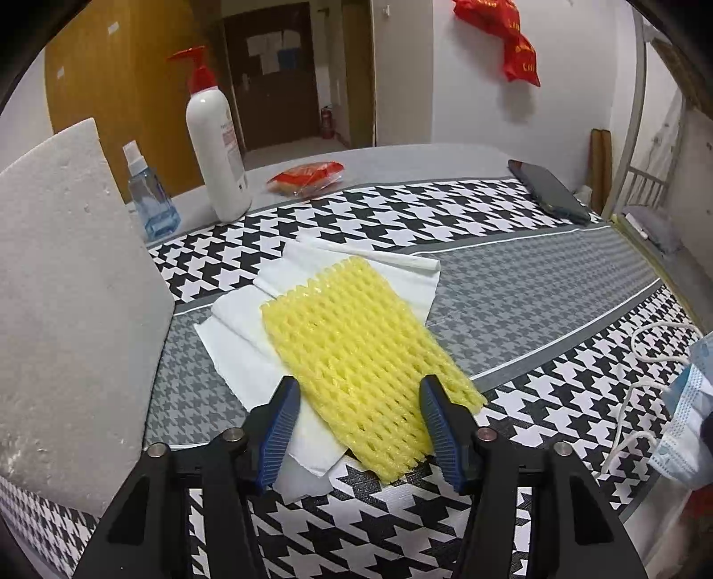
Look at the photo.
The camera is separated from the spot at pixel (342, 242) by 0.220 m.
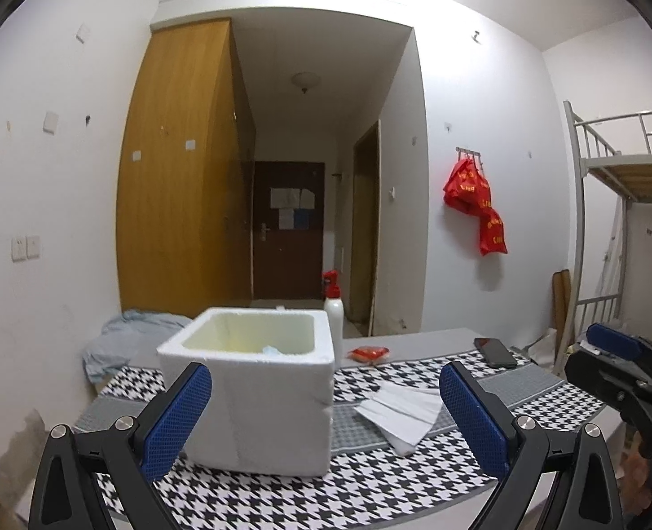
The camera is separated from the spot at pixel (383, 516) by 0.191 m.
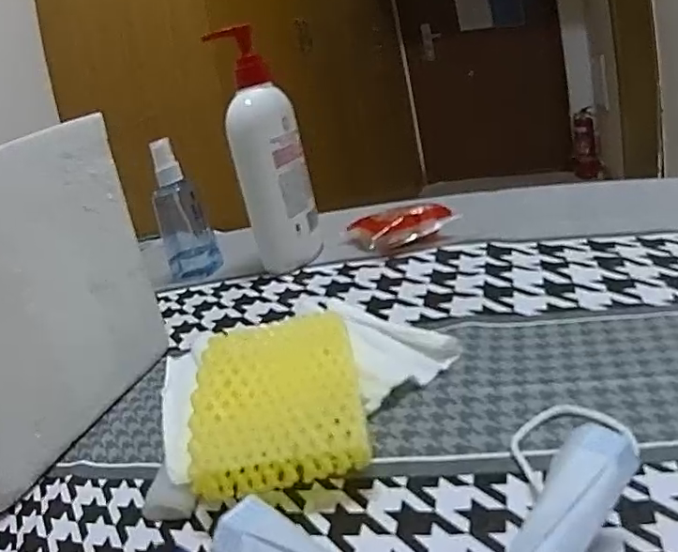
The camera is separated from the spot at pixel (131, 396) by 0.321 m.
